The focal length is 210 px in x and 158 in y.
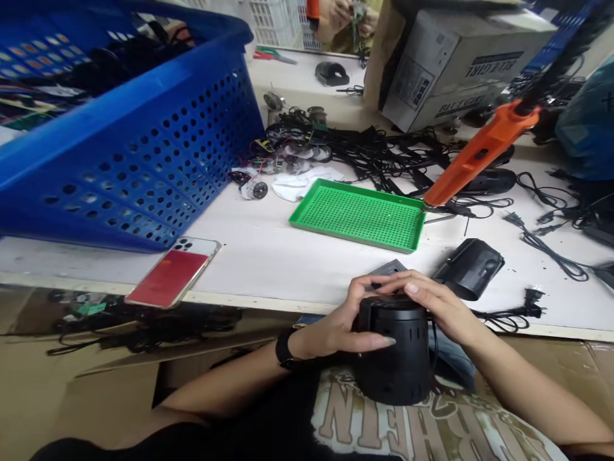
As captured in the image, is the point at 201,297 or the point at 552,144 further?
the point at 552,144

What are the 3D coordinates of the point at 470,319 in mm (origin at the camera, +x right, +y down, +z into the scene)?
(177, 131, 186)

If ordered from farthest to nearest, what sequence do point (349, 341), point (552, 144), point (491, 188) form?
point (552, 144) > point (491, 188) > point (349, 341)

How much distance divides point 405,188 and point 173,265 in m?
0.478

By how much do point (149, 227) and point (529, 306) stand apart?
63.0cm

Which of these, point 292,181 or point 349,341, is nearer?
point 349,341

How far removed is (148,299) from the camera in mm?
401

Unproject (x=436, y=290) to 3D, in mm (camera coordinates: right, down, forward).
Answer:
(153, 95, 214)

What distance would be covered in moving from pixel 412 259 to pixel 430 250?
0.152 feet

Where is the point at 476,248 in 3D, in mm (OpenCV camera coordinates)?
(273, 39, 278)

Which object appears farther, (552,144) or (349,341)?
(552,144)

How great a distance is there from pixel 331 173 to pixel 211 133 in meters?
0.221

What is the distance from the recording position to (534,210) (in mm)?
357

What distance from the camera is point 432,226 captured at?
380mm

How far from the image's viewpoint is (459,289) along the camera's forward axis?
0.859ft

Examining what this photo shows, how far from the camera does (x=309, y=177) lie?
0.469 meters

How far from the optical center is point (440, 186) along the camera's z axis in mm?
226

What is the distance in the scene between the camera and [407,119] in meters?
0.493

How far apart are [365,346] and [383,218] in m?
0.290

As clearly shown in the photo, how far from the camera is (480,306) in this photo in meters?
0.284

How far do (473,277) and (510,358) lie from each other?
4.91 inches

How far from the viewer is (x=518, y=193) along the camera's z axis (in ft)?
1.255

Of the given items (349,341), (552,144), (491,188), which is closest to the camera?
(349,341)
